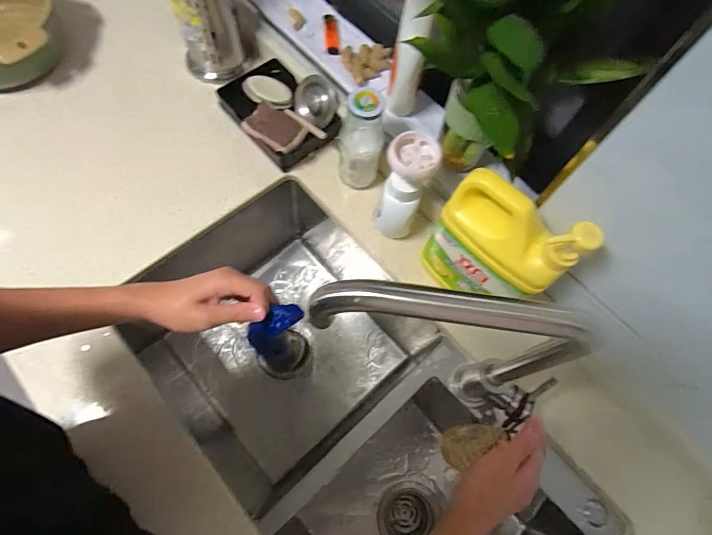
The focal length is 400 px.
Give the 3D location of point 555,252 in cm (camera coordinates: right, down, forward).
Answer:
(20.2, -1.5, 40.2)

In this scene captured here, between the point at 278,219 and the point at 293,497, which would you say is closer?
the point at 293,497

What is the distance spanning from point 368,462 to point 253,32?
2.645 ft

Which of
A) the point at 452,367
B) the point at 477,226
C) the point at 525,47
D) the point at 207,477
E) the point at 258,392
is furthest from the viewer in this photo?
the point at 258,392

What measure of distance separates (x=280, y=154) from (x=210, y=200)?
0.136 meters

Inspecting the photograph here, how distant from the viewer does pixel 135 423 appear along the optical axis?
50.6 centimetres

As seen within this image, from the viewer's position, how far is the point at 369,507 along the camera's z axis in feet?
2.197

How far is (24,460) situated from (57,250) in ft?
1.003

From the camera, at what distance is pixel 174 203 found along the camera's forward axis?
636mm

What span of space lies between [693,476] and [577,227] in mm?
385

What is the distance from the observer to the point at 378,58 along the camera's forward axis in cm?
65.2

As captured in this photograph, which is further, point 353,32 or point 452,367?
point 353,32

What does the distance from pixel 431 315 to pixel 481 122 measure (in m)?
0.269

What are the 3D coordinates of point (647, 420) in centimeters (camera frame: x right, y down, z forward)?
(37.9, 19.8, 51.4)

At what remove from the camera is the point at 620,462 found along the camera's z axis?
52.2 centimetres

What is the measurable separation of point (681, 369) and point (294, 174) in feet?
1.986

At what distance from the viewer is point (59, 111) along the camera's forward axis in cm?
69.9

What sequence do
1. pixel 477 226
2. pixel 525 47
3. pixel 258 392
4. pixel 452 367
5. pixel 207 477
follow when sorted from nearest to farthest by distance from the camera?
pixel 525 47 < pixel 477 226 < pixel 207 477 < pixel 452 367 < pixel 258 392

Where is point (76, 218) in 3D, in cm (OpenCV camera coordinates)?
(-44.6, -7.8, 63.2)

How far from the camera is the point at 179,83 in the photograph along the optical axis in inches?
28.50

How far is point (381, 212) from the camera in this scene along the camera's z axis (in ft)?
1.925

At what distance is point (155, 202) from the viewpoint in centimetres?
64.1
